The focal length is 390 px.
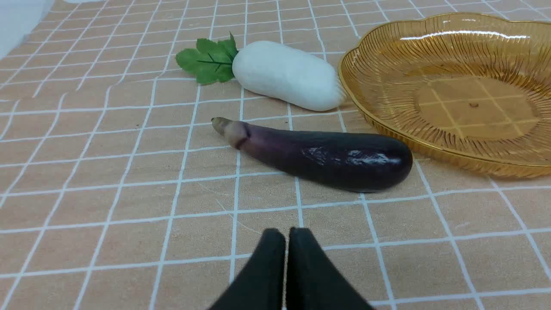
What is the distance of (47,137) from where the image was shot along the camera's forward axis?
0.389 m

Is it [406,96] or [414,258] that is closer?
[414,258]

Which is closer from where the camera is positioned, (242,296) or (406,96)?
(242,296)

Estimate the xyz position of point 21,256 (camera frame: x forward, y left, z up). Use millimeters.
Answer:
(280, 183, -69)

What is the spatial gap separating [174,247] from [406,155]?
0.584 feet

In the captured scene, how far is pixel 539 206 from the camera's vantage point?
0.915 feet

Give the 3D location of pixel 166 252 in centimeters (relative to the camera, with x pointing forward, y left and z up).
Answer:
(27.3, 7.8, -6.5)

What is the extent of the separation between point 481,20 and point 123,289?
0.421 m

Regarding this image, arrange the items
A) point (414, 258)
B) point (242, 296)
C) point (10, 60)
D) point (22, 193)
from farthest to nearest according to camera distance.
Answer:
1. point (10, 60)
2. point (22, 193)
3. point (414, 258)
4. point (242, 296)

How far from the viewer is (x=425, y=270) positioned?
248mm

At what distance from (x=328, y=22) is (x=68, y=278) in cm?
45.8

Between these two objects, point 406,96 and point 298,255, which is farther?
point 406,96

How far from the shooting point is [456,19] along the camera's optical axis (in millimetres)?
416

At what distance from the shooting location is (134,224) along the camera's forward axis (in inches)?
11.59

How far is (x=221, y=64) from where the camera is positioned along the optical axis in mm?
450

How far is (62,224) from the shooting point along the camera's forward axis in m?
0.300

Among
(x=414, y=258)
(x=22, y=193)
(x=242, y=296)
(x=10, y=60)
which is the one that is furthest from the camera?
(x=10, y=60)

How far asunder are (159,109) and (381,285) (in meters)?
0.286

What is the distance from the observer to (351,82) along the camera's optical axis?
0.370 m

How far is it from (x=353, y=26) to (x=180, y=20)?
26.3 centimetres

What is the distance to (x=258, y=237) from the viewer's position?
27.5cm

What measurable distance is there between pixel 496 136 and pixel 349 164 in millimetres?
153

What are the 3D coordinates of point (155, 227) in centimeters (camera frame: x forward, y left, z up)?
(29.0, 9.1, -5.0)
